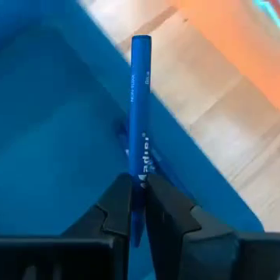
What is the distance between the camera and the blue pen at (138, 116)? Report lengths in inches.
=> 3.6 in
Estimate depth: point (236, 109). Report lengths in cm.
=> 23.1 cm
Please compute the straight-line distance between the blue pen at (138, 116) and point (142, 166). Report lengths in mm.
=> 19 mm
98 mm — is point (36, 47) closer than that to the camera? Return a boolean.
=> false
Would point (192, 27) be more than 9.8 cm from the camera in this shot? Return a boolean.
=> true
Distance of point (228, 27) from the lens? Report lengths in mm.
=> 241 mm
